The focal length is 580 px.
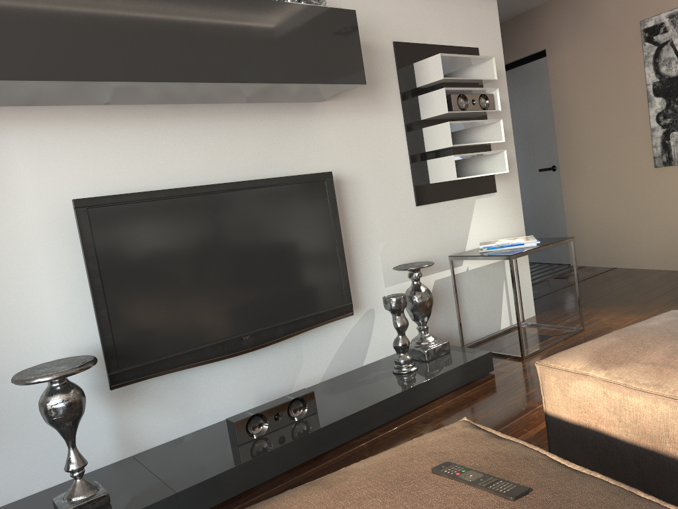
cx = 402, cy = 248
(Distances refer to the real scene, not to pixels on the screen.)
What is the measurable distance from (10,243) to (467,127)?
2.44 meters

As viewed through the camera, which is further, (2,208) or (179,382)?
(179,382)

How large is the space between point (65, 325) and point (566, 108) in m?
4.59

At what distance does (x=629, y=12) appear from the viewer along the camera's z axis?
4.73m

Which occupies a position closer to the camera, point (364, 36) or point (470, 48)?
point (364, 36)

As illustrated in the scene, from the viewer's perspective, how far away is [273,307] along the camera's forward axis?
2.53 meters

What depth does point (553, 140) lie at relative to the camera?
570 cm

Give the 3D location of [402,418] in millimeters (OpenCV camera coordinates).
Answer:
(-4, 737, 2530)

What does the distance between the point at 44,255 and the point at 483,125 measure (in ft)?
7.92

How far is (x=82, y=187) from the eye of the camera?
217 centimetres

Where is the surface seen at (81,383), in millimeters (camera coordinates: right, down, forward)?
(-1192, 498, 2155)

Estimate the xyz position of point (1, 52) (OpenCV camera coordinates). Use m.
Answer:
(-1.17, -0.57, 1.69)

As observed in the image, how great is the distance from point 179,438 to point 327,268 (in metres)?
0.94

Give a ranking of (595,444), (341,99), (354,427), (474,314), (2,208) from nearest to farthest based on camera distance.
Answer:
(595,444), (2,208), (354,427), (341,99), (474,314)

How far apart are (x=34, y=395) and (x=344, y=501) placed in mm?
1540

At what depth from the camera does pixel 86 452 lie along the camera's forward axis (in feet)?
7.10

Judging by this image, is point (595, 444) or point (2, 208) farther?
point (2, 208)

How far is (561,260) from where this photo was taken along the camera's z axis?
5.89 meters

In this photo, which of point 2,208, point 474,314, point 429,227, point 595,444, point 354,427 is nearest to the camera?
point 595,444

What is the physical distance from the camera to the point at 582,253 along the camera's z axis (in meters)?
5.58

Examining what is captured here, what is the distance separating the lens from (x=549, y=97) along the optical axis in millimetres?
5637

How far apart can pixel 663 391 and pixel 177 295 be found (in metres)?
1.73

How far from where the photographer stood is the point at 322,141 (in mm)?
2868
